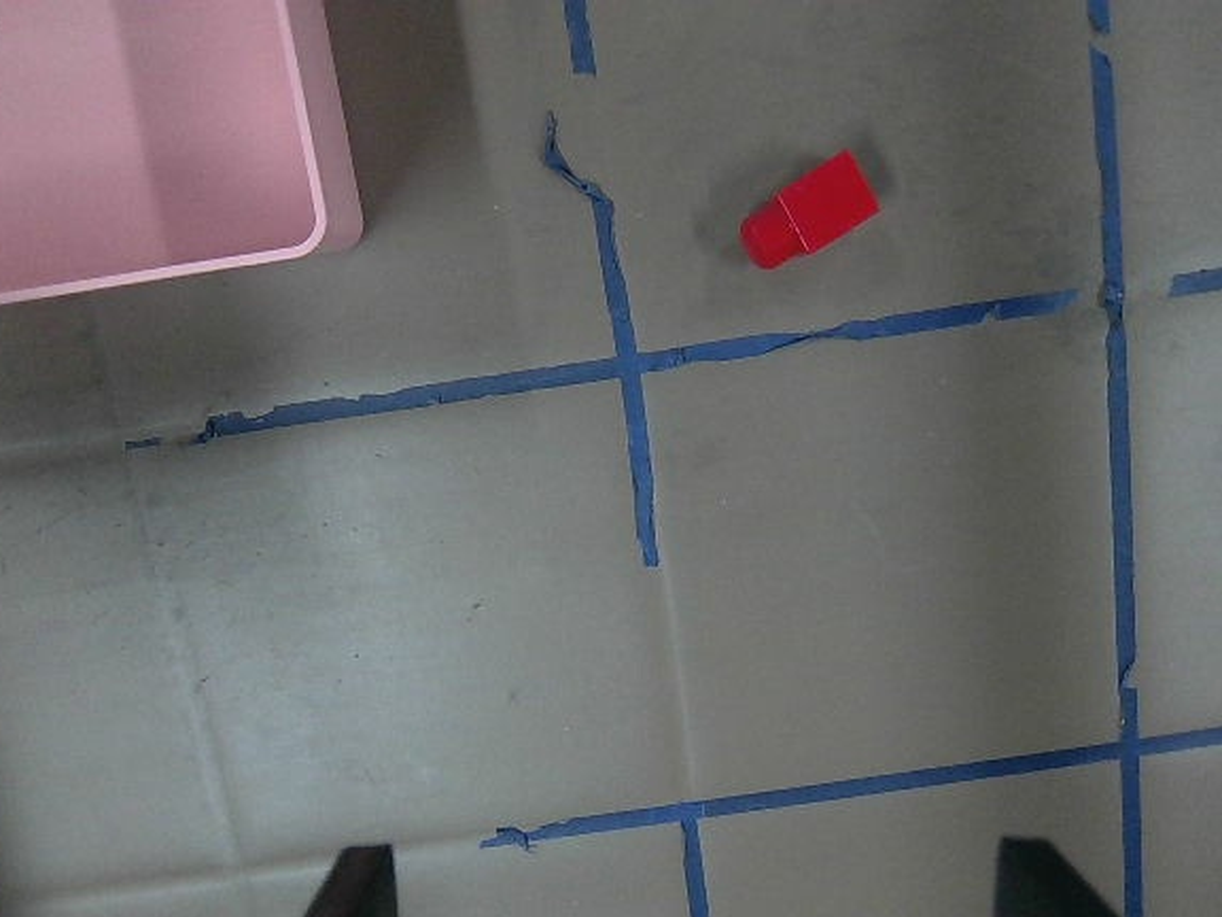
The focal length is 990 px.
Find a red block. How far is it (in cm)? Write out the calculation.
Pixel: (811, 209)
Edge pixels: (748, 252), (867, 178)
Size in pixels = √((867 − 748)² + (252 − 178)²) = 140 px
Actual size ≈ 6.0 cm
Depth = focal length × actual size ÷ size in pixels = 990 × 6.0 ÷ 140 = 42.4 cm
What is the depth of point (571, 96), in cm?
45.5
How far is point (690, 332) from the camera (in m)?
0.477
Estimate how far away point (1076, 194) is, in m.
0.467
